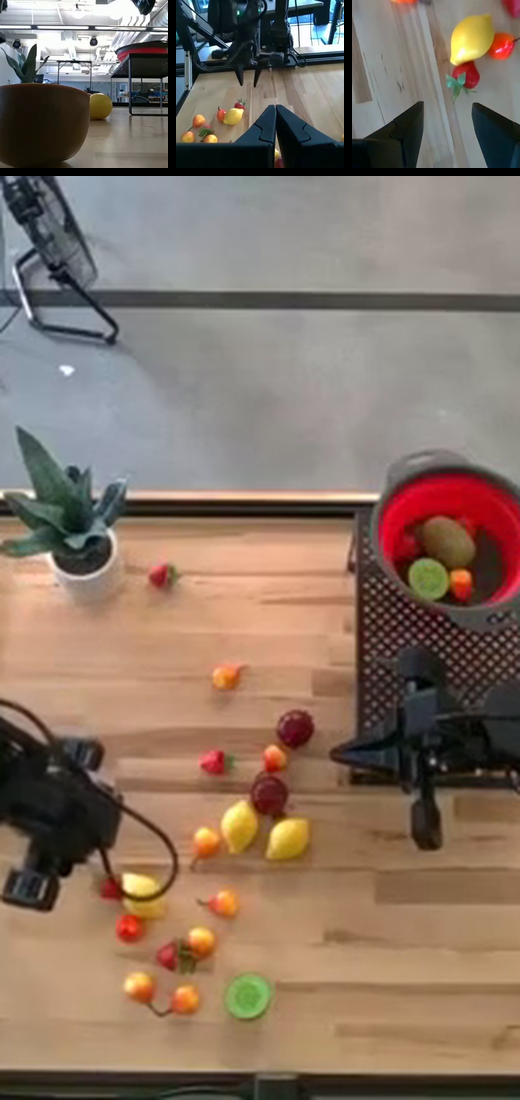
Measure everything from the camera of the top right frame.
1. Measure the gap from the fingertips to the small red-orange fruit @ (502, 45). Roughly is fine.
About 11 centimeters.
2. Along the gripper frame's vertical axis, how far is the yellow lemon @ (472, 38) from where the gripper points? Roughly is fine.
Up 5 centimeters.
3. Does the red strawberry @ (466, 76) lie closer than 4 centimeters to the tips of the claw? Write 1 for yes and 0 for no.
0
4. Which direction and how far sideways to align the fingertips with the yellow lemon @ (472, 38)? Roughly is fine.
Right 3 centimeters.
